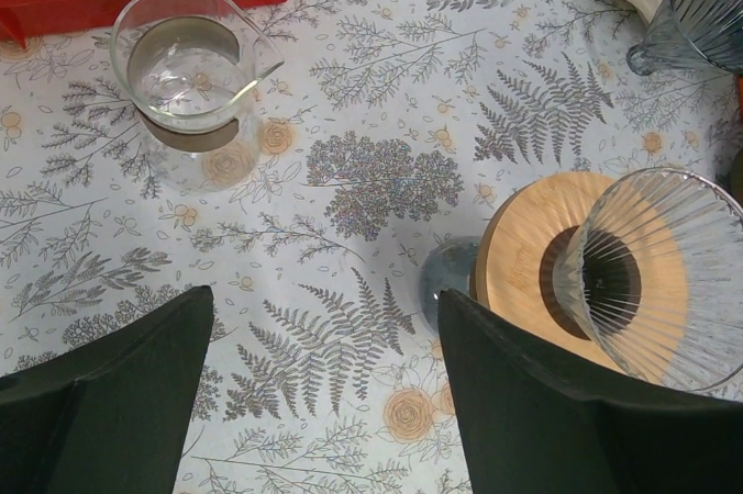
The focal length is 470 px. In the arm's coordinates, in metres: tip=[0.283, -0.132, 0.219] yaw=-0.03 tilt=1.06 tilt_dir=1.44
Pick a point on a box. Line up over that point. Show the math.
Box: at (11, 6)
Spot straight below the gripper: (277, 310)
Error right in the image ≈ -0.172 m
Error up in the image ≈ 0.181 m
Image right, in the arm's axes = (cos(yaw), sin(yaw)) = (cos(-0.03), sin(-0.03)) = (1.000, -0.030)
Image up, in the arm's axes = (-sin(yaw), cos(yaw)) = (0.030, 1.000)
Move = error right * image right + error up * image up = -0.172 * (1.000, -0.030) + 0.181 * (0.030, 1.000) = (-0.167, 0.186) m
Target = tip + move = (0.283, -0.132) + (-0.167, 0.186) = (0.116, 0.054) m
Distance to move = sqrt((-0.167)^2 + 0.186^2) = 0.250 m
Already lined up (within 0.02 m)? 0.250 >= 0.02, so no
